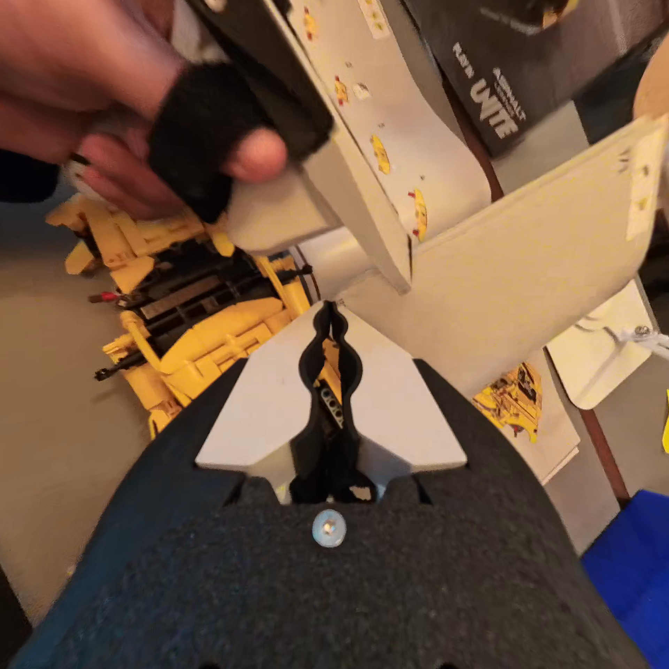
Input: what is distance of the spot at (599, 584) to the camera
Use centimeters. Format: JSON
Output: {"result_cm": 26.8}
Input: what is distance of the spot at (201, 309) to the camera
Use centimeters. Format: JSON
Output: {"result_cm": 16.8}
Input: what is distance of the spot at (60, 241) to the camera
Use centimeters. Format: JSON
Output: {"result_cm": 18.2}
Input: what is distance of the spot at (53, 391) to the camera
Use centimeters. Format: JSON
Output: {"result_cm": 17.7}
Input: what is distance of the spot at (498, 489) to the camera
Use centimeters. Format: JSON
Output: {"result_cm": 5.9}
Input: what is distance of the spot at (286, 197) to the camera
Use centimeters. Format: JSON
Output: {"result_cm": 10.0}
